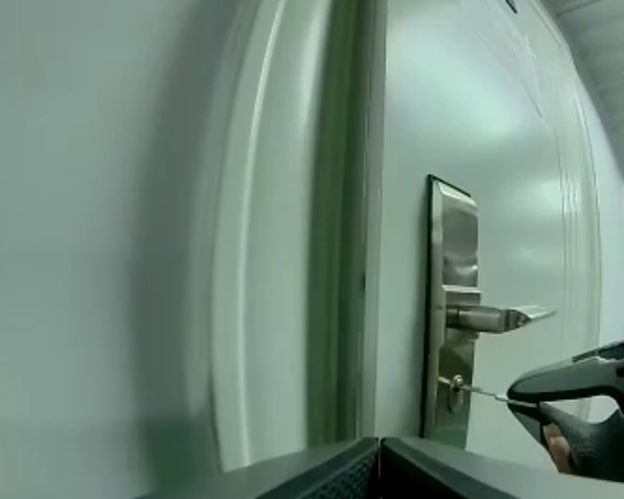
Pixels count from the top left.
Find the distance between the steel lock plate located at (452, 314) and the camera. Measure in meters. 0.220
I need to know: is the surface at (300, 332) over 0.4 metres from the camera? no
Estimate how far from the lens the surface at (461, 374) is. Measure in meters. 0.222
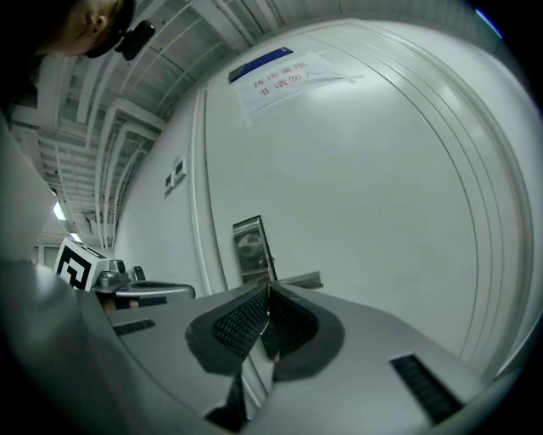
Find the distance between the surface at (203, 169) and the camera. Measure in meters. 0.378
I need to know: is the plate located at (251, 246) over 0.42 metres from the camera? no
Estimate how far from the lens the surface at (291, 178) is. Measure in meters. 0.235
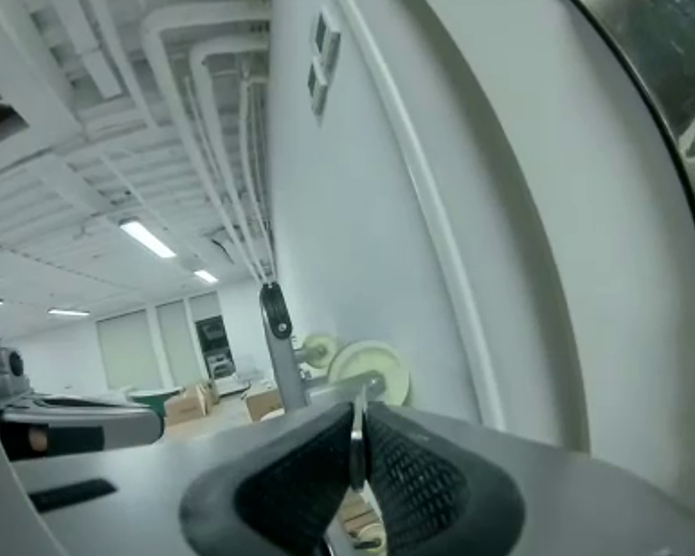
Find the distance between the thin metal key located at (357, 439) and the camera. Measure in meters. 0.102
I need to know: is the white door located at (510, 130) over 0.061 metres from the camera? yes
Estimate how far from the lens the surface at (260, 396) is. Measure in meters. 2.848
